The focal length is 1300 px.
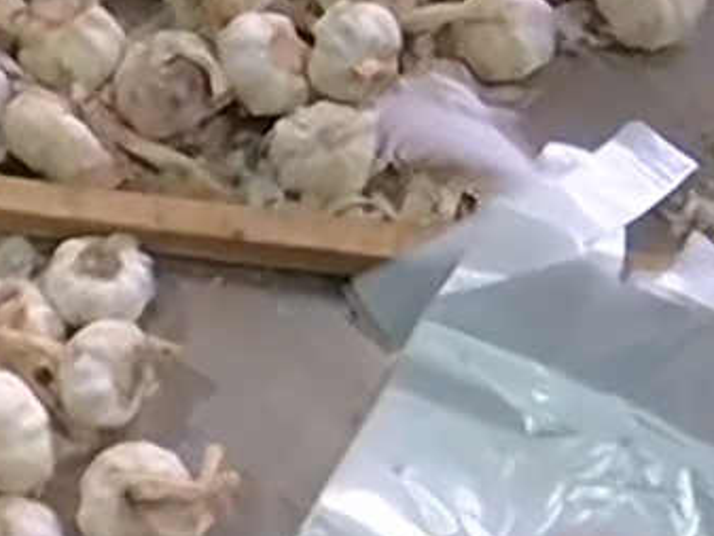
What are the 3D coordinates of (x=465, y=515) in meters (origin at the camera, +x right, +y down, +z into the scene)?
(0.049, 0.112, 0.579)

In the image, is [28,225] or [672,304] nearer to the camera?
[672,304]

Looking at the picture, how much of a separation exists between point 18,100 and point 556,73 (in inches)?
10.85

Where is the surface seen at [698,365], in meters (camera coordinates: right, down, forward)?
(0.154, 0.044, 0.583)

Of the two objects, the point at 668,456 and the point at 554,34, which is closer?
the point at 668,456

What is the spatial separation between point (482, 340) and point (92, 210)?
196 mm

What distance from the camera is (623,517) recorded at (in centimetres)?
58.3

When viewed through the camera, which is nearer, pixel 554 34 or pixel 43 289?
pixel 43 289

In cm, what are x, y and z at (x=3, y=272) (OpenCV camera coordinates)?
(-17.4, 0.2, 64.0)

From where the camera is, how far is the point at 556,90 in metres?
0.685

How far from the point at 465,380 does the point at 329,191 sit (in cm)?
11.4

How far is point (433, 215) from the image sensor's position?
651mm

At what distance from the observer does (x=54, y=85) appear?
2.168 feet

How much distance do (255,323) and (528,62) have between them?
0.640 ft

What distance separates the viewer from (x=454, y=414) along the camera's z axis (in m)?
0.601

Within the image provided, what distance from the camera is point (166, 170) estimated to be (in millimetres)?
655

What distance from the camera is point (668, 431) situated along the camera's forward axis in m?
0.593

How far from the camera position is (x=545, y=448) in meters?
0.595

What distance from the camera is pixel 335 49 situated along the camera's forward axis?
2.135 feet

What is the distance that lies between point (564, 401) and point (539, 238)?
7.8 centimetres

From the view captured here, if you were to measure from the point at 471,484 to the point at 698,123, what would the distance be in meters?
0.235
